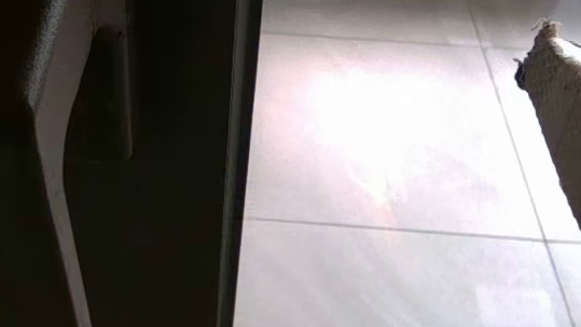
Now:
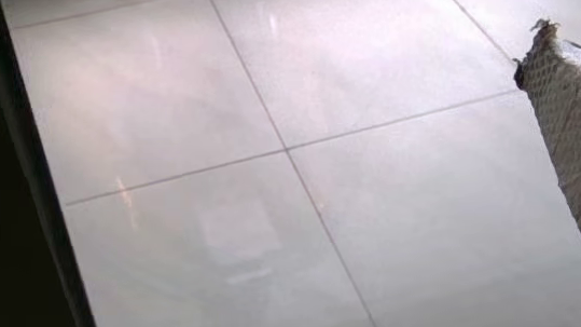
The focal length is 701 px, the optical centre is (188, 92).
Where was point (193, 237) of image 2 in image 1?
[422, 300]
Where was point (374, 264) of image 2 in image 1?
out of view
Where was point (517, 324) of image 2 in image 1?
out of view
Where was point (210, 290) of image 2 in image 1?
out of view
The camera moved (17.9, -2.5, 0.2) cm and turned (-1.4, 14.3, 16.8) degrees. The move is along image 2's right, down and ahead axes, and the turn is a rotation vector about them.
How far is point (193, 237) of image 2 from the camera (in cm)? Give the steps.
Match in image 1: (422, 300)
Lens distortion: small
Corrected for the turn = (422, 300) rotated by (1.4, -14.3, -16.8) degrees = (284, 223)
Disparity in x = 284 - 193 = 91 px
Pixels from centre = 284 - 188 = 96 px
Depth = (focal length × move right - pixels from centre × move ahead) / disparity = (701 × 17.9 - 96 × 0.2) / 91 = (12547.9 - 19.2) / 91 = 12528.7 / 91 = 137.7 cm
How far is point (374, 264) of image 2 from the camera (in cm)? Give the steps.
Match in image 1: out of view, so can't triangulate
Estimated depth ≈ 128.5 cm
